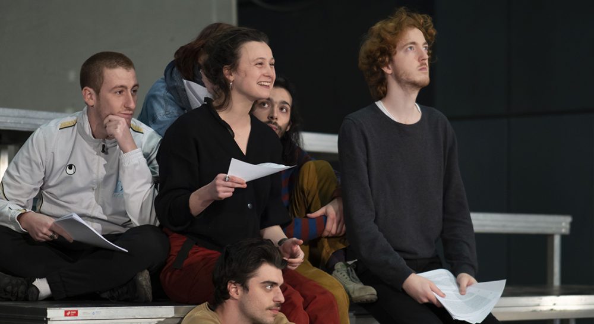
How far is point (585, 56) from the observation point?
1191 cm

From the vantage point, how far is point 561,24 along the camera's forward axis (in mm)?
12148

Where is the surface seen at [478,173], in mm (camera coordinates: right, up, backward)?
(1421, -93, -13055)

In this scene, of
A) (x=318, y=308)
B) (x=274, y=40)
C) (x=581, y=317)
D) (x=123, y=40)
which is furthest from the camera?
(x=274, y=40)

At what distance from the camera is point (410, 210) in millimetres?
5859

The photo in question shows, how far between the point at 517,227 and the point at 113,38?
2517mm

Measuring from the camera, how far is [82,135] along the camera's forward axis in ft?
18.8

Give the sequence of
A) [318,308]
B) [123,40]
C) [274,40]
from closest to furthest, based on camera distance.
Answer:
[318,308] → [123,40] → [274,40]

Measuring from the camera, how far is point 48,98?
902 centimetres

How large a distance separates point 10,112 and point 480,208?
713cm

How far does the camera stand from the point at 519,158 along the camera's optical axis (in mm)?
12641

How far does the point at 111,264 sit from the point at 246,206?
0.50 metres

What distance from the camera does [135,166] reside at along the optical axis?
214 inches

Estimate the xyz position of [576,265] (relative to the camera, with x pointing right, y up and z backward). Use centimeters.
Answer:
(202, -75, -1206)

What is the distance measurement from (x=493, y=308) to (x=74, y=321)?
2569 mm

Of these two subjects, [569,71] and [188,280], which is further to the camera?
[569,71]

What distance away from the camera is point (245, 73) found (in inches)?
218

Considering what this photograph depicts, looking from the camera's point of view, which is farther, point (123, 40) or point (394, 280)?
point (123, 40)

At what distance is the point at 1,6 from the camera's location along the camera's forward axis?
29.1 feet

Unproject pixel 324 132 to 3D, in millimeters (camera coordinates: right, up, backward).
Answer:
(246, 265, -14859)

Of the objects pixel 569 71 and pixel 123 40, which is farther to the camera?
pixel 569 71

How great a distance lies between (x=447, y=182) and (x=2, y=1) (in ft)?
11.8

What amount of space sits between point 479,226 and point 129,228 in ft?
10.2
